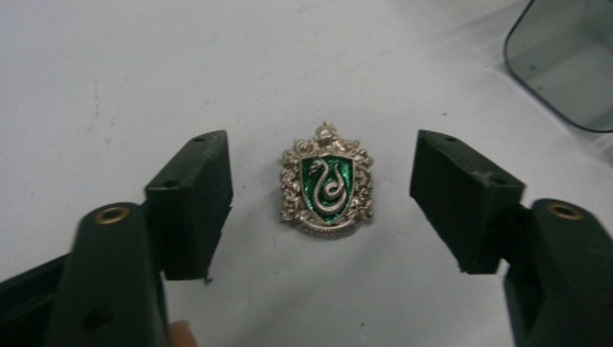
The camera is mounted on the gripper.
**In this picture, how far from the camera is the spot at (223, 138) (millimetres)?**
I'd say 97 millimetres.

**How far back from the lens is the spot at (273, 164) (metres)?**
I'd say 0.123 metres.

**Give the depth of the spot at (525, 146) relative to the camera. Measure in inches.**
Roughly 5.2 inches.

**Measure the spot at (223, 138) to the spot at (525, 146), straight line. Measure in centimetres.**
Looks like 12.4 centimetres.

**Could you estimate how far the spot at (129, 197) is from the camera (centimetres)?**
The spot at (129, 197) sits about 11.4 centimetres away.

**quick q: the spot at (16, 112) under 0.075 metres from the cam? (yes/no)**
No.

